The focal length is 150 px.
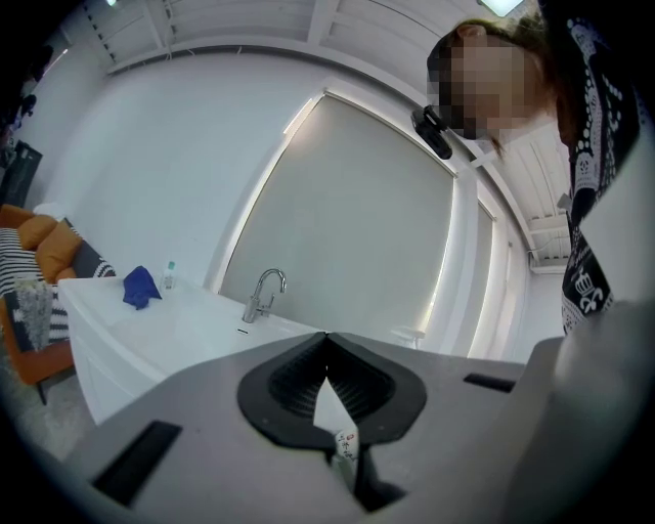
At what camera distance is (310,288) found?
2.974 ft

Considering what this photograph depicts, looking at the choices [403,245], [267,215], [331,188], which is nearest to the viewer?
[267,215]

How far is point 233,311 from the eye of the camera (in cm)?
59.6

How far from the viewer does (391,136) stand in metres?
1.112

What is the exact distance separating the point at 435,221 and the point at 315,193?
1.079 metres

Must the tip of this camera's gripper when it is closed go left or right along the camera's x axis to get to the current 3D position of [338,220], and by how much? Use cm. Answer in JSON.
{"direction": "right", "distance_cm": 7.4}

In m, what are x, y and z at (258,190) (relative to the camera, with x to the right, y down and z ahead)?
(-0.398, -0.411, 0.835)

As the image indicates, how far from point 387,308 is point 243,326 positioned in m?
0.922

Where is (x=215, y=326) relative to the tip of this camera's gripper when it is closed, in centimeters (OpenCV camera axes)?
(-40.6, 19.1, 35.5)

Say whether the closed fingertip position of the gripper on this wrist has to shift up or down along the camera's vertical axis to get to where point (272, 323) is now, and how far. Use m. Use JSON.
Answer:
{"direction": "down", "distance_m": 0.234}

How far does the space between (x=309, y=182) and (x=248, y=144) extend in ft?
1.406

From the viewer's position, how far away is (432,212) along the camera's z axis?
3.890 feet

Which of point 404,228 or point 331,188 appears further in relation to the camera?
point 404,228

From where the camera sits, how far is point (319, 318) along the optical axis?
91.3 centimetres

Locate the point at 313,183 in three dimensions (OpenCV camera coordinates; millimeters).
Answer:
(-75, -490, 934)

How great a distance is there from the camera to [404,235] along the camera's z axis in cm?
109.3

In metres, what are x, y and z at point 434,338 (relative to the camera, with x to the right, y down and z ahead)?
(0.895, 0.647, 1.035)

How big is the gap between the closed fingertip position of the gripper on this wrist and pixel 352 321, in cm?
94.5

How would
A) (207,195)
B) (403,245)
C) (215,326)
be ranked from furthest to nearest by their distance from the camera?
(403,245) > (207,195) > (215,326)

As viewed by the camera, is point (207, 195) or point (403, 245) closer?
point (207, 195)

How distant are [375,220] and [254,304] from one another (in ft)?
2.948

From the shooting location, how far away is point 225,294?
0.784 m

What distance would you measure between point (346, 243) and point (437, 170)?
51.99 inches

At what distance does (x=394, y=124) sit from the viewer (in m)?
1.110

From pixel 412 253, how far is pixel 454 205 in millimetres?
838

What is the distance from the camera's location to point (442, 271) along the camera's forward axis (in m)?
1.198

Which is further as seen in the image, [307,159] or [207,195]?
[307,159]
